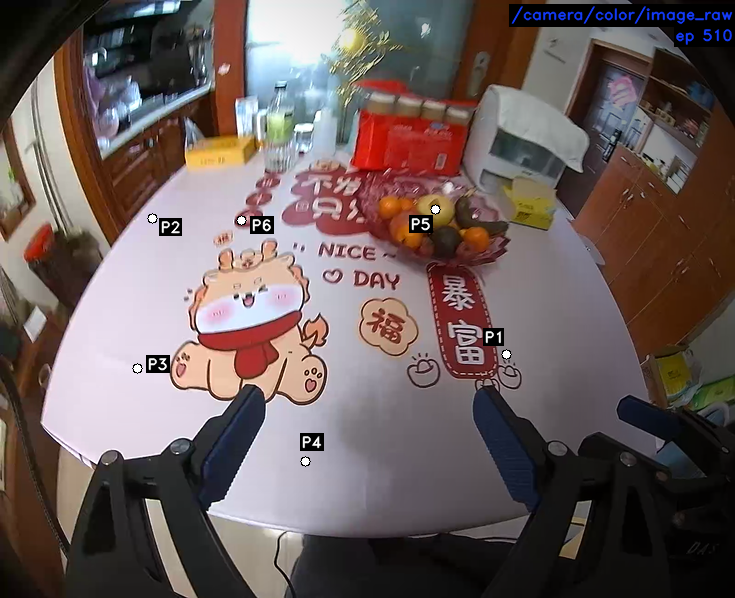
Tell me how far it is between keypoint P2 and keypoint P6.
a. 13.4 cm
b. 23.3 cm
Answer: b
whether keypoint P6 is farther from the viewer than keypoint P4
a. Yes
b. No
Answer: a
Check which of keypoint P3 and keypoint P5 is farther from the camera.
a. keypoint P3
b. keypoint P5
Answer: b
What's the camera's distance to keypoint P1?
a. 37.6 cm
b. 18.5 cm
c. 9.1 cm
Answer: a
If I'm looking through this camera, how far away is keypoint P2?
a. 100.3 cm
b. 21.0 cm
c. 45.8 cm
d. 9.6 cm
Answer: c
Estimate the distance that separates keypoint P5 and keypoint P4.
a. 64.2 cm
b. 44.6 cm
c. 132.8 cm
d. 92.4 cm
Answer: b
